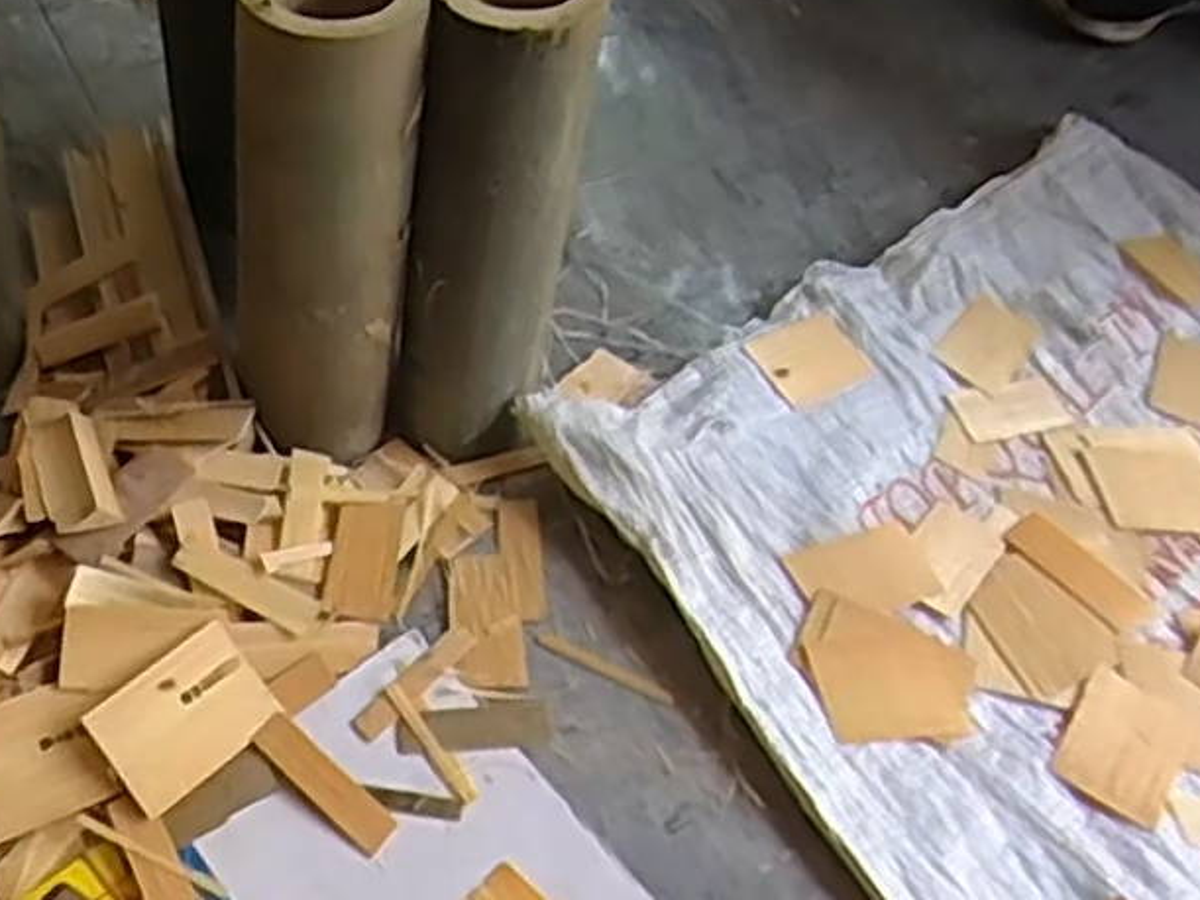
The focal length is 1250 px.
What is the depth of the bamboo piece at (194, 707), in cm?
55.3
